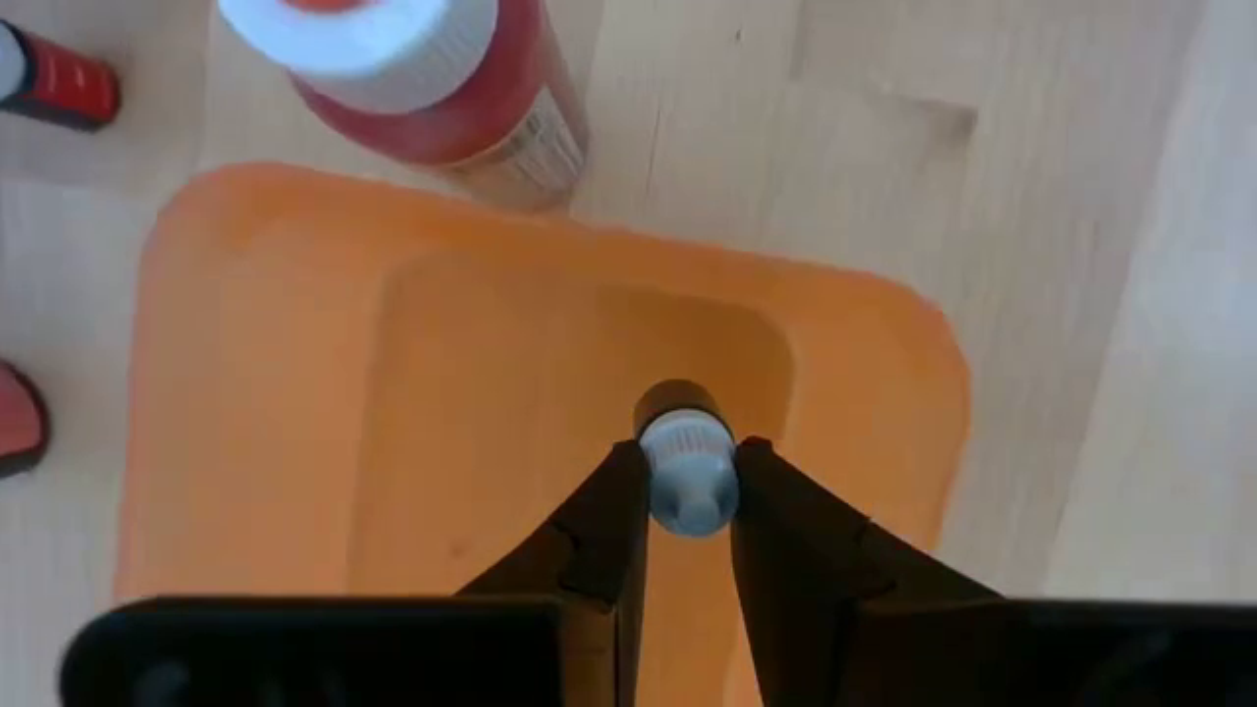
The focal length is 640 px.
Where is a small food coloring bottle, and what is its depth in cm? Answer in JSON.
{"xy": [686, 468], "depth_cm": 9.5}
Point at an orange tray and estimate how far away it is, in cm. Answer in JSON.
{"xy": [395, 395], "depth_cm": 16.4}
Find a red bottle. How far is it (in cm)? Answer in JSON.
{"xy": [423, 69], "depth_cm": 7.0}
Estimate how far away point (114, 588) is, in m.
0.173
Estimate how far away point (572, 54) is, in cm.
15.3
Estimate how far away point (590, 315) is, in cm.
16.1
